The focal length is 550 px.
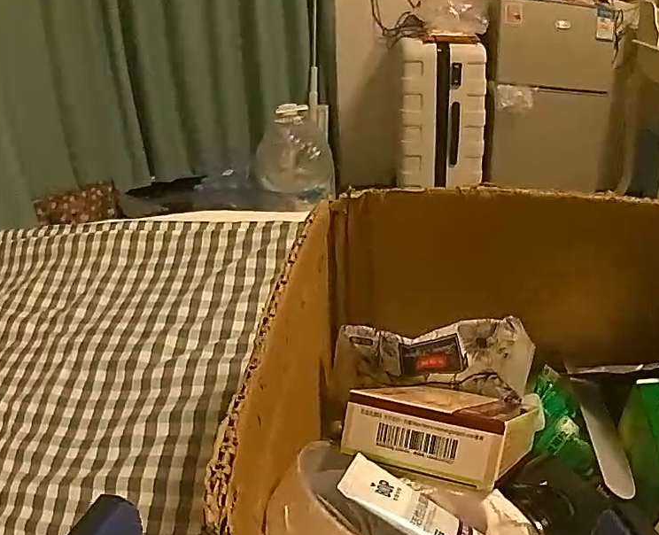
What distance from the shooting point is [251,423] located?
195 mm

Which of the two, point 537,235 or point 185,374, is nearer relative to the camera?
point 537,235

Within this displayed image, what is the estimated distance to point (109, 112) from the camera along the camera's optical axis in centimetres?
205.9

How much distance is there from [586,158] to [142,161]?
5.733 ft

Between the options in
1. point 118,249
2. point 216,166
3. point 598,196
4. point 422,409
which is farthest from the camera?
point 216,166

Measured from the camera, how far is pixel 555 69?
5.070ft

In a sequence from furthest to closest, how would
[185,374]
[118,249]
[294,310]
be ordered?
[118,249] → [185,374] → [294,310]

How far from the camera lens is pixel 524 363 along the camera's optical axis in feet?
0.97

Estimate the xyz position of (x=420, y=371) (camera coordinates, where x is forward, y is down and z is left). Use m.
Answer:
(0.308, 0.060, -0.052)

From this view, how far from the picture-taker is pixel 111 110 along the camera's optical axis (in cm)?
206.7

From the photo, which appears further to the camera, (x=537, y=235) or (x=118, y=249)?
(x=118, y=249)

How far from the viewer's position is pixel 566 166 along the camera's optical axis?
171.2cm

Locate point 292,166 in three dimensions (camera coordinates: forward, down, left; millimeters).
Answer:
(1644, -306, 113)

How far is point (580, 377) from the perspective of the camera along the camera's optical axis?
1.069 feet

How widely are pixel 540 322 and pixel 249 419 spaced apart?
0.23 m

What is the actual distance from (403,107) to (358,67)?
1.438 ft

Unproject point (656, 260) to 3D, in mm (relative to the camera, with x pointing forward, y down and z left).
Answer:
(310, -10, -210)

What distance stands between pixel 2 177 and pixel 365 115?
4.334 ft

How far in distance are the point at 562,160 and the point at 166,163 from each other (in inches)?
62.06

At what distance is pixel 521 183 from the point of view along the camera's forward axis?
1.75 m

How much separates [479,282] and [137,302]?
12.69 inches

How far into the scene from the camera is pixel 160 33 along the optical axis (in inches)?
78.87

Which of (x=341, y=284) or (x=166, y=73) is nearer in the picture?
(x=341, y=284)
